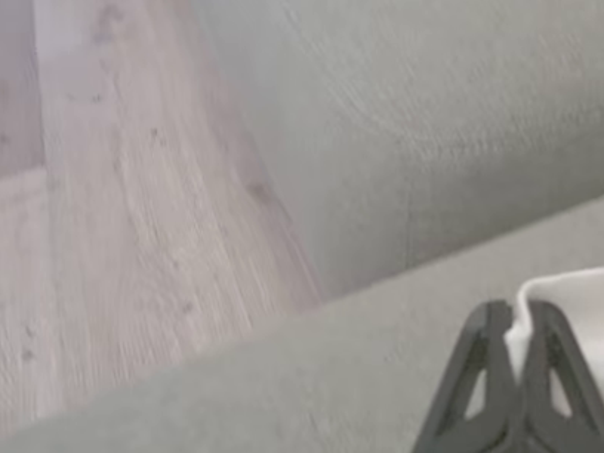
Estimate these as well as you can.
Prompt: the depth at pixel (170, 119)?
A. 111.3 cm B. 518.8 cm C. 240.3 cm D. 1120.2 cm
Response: A. 111.3 cm

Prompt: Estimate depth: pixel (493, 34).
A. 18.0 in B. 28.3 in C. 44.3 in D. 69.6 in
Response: A. 18.0 in

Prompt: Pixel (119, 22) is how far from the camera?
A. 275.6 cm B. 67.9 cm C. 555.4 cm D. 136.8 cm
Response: D. 136.8 cm

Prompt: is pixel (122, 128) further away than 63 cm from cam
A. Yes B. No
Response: A. Yes

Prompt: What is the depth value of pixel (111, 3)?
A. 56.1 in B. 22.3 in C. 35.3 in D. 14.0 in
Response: A. 56.1 in

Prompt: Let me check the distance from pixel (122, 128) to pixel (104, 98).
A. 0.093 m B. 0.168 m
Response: A. 0.093 m

